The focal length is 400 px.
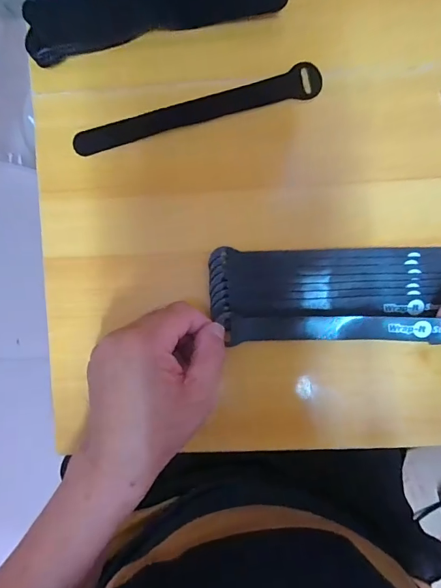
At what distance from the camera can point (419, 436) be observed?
32.6cm

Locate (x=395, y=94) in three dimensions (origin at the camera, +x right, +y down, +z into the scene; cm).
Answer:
(13.5, -15.4, 30.9)

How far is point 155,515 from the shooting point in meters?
0.387

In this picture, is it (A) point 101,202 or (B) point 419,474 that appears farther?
(B) point 419,474

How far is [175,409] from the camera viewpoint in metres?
0.256

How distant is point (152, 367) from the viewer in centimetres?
25.3

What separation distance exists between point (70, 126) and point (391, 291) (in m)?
0.287

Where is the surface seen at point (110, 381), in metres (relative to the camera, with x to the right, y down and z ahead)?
(-0.072, 0.058, 0.262)

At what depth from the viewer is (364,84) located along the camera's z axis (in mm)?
309

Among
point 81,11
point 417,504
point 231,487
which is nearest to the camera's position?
point 81,11

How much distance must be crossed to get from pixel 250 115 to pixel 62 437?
12.15 inches

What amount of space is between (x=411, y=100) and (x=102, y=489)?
0.358 meters

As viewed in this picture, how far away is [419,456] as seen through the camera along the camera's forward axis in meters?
0.596

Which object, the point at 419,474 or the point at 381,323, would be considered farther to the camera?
the point at 419,474

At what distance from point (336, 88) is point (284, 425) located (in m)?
0.273

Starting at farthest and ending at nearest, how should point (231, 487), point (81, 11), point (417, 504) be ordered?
1. point (417, 504)
2. point (231, 487)
3. point (81, 11)

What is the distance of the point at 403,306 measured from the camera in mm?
313

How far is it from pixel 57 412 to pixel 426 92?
392 millimetres

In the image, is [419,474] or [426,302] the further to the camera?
[419,474]

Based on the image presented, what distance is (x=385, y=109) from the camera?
31.5 centimetres

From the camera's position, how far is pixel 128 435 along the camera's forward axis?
0.250 metres

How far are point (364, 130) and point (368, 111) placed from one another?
0.014 meters

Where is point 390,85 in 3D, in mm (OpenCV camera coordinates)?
(130, -160, 307)
